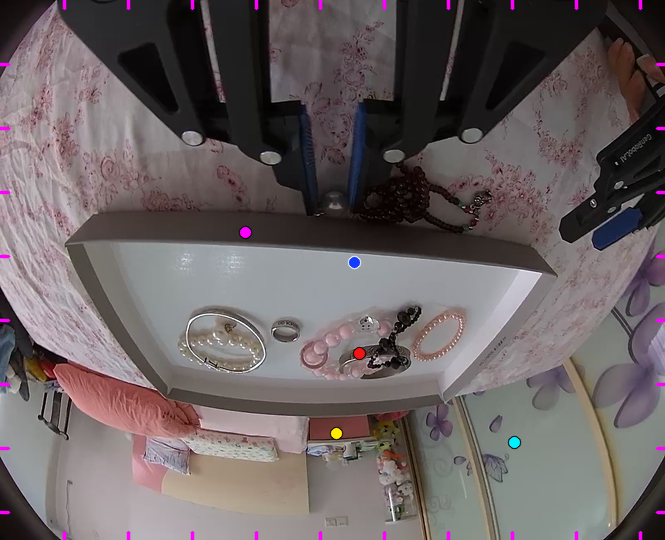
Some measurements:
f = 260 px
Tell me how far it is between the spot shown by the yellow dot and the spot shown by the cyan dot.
Roughly 1191 millimeters
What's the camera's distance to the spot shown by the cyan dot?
Roughly 784 millimeters
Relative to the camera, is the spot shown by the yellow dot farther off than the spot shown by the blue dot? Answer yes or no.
Yes
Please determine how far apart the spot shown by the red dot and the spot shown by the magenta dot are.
Roughly 136 millimeters
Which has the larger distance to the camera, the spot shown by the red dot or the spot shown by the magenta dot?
The spot shown by the red dot
